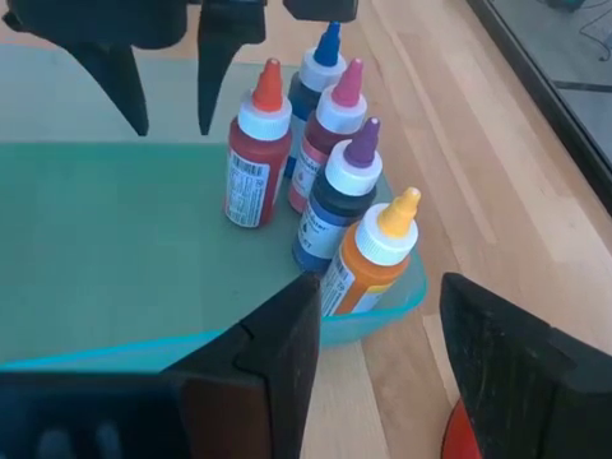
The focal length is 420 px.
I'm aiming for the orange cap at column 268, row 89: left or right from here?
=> left
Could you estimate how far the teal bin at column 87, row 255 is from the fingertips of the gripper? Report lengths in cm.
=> 20.9 centimeters
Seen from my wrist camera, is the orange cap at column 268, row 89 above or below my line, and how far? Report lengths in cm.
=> 4.8 centimeters up
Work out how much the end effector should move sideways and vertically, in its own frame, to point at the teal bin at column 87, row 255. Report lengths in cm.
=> 16.1 centimeters left and 4.5 centimeters down
